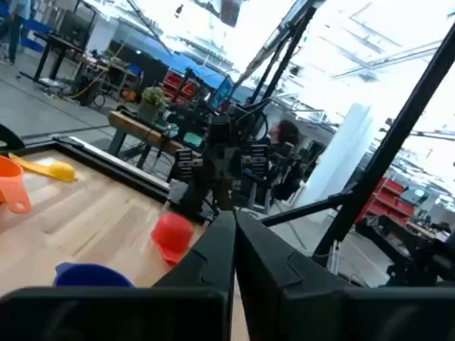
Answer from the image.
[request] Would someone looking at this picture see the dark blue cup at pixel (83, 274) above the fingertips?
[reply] no
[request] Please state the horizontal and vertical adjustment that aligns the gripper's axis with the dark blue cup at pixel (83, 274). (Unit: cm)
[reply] 14.2 cm to the left, then 15.5 cm down
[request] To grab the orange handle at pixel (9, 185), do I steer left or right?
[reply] left
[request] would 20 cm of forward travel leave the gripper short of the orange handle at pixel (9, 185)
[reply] yes
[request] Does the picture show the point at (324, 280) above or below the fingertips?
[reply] below
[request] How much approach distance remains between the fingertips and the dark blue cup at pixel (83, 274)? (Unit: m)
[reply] about 0.170 m
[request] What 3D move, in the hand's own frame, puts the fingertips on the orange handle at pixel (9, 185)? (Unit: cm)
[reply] 28.2 cm to the left, then 10.1 cm down, then 28.7 cm forward
